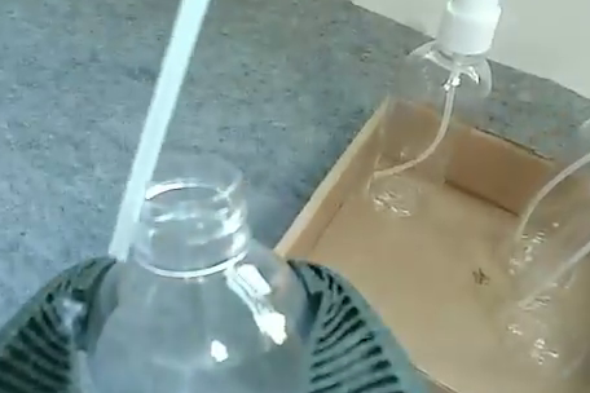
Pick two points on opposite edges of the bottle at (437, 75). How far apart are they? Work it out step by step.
Real size ≈ 4.1 cm
Opposite edges: (405, 58), (484, 100)
Size in the image = √((484 − 405)² + (100 − 58)²) = 89 px
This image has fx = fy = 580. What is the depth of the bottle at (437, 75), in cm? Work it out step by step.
Distance = focal length × real size ÷ size in the image = 580 × 4.1 ÷ 89 = 26.7 cm
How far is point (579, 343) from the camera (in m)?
0.270
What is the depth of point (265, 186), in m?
0.324
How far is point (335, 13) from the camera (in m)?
0.478
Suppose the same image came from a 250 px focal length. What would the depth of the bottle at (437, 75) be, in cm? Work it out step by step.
Distance = focal length × real size ÷ size in the image = 250 × 4.1 ÷ 89 = 11.5 cm
